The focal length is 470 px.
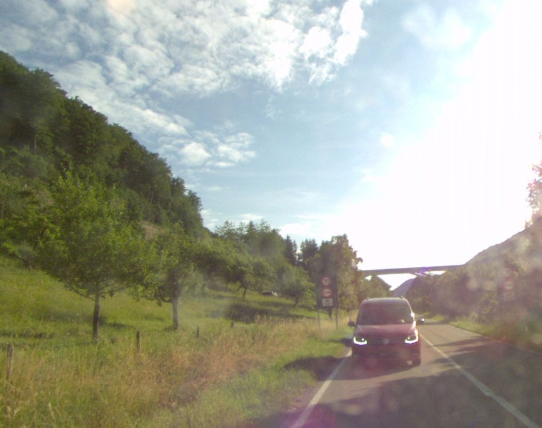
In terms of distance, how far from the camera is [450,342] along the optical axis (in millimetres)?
17731

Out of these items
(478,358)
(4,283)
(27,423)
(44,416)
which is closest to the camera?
(27,423)

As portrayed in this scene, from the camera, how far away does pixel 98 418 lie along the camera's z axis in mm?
6177

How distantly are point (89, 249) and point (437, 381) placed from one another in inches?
423

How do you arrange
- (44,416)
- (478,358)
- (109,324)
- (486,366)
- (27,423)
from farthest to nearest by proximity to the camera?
(109,324)
(478,358)
(486,366)
(44,416)
(27,423)

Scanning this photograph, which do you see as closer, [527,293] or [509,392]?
[509,392]

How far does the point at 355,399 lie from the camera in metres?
7.90

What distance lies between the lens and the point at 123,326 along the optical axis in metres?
24.6

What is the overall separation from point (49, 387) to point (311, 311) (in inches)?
1942

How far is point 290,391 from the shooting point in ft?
28.5

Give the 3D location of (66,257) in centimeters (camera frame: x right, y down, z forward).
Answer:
(-582, 147, 1584)

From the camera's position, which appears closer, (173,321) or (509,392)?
(509,392)

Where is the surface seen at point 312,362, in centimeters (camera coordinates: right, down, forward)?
(116, 404, 1258)

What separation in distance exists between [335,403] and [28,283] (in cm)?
2892

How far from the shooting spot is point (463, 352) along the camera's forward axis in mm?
14106

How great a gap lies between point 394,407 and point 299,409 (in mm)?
1603

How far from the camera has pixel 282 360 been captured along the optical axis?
41.4 ft

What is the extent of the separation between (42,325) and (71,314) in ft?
21.8

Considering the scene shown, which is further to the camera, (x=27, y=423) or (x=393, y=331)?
(x=393, y=331)

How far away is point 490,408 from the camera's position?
6380 mm

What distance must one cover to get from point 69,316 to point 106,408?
16687 millimetres

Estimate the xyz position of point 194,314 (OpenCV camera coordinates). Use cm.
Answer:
(-505, 712, 3440)

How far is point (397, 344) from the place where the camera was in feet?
35.2
